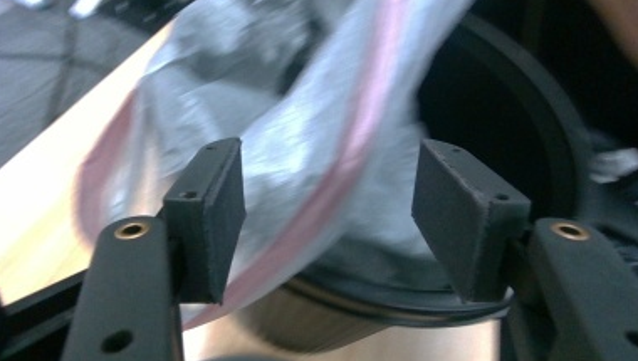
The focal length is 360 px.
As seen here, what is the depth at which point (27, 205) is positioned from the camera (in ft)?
1.275

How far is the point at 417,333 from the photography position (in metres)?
0.406

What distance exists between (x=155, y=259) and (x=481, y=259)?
0.069m

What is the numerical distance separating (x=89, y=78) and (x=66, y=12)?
420 millimetres

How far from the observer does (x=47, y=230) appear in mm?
379

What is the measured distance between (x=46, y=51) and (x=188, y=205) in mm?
1685

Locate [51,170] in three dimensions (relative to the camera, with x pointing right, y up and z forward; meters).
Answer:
(-0.318, 0.012, 0.417)

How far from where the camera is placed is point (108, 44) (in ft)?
4.664

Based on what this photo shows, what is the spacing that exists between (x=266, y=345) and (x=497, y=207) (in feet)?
1.116

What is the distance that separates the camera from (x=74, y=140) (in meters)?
0.446

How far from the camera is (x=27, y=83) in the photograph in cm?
123.4

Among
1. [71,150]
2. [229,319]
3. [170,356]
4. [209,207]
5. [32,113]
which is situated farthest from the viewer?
[32,113]

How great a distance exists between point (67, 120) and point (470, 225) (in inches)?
20.87

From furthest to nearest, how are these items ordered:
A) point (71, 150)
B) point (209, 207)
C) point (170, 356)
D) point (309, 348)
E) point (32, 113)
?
point (32, 113), point (71, 150), point (309, 348), point (209, 207), point (170, 356)

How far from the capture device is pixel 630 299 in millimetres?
58

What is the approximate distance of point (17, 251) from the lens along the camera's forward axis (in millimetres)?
361

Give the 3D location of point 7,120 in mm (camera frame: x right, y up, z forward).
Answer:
(-1010, 196, 1133)

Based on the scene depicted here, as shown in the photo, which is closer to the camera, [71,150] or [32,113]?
[71,150]

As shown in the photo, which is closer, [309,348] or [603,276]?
[603,276]

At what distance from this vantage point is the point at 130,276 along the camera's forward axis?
6.2 cm

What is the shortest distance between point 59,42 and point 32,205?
1327 millimetres

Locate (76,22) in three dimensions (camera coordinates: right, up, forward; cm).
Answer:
(-100.2, 65.2, 144.9)

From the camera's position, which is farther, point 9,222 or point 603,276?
point 9,222
